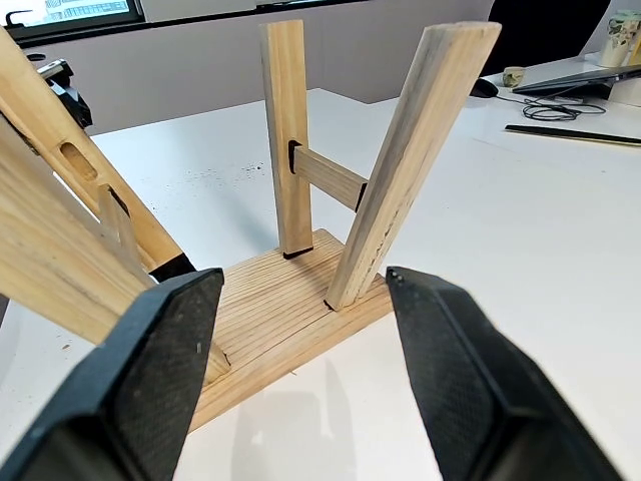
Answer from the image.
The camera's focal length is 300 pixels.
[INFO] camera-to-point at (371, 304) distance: 0.275 m.
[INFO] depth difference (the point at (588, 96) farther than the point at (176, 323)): 0.641 m.
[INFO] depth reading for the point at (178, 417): 0.072 m.
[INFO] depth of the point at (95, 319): 0.132 m.
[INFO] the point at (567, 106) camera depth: 0.679 m.
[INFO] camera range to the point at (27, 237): 0.101 m.
